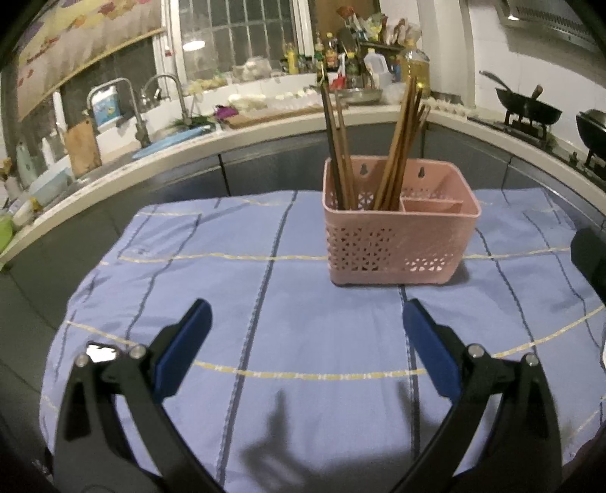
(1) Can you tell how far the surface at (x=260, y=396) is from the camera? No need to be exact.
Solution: 176 mm
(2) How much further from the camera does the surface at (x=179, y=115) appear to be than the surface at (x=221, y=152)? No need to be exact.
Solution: 282 mm
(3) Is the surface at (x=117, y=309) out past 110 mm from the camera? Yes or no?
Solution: yes
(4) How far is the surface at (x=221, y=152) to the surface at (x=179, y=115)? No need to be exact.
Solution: 564 mm
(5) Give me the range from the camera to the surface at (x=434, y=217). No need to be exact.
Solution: 193 mm
